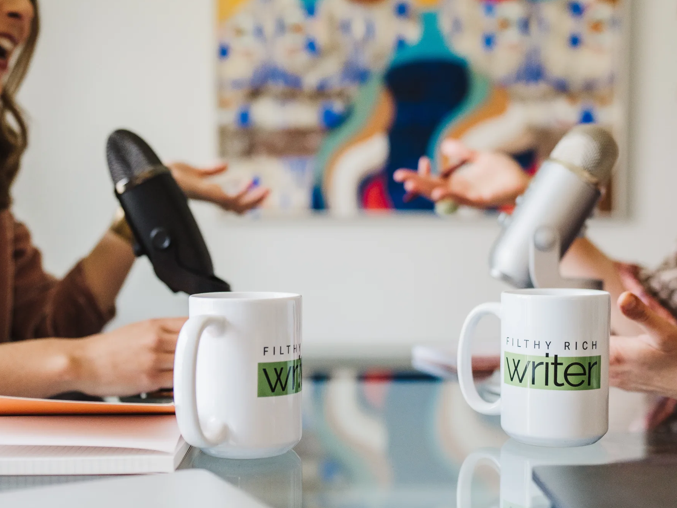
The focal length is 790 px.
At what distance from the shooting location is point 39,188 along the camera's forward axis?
2.63 m

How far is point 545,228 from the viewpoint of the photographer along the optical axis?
0.96m

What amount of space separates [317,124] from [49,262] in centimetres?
101

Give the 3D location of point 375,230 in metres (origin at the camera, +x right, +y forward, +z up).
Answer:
(0.12, 2.64, 0.08)

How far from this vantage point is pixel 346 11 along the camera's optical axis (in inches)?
101

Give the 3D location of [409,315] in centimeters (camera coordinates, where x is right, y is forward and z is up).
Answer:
(24, 267, -20)

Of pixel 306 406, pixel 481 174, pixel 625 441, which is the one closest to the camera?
pixel 625 441

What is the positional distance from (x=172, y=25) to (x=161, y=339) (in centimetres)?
196

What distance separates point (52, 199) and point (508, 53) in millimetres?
1579

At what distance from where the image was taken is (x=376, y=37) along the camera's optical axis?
257 centimetres

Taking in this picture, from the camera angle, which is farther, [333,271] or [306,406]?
[333,271]

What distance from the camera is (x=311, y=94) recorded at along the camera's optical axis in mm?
2583

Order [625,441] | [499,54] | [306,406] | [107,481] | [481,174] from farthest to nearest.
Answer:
[499,54], [481,174], [306,406], [625,441], [107,481]

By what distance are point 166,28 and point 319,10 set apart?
507 mm

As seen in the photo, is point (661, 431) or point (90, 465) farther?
point (661, 431)

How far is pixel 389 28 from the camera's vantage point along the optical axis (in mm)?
2566

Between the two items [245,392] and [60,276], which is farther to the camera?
[60,276]

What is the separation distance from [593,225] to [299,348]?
2.12 meters

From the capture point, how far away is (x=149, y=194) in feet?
2.99

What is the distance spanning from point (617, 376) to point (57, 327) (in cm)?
94

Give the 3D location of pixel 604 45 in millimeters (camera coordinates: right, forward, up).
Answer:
(865, 2570, 679)

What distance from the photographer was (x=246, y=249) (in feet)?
8.63

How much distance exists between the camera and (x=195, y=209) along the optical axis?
2.58 meters
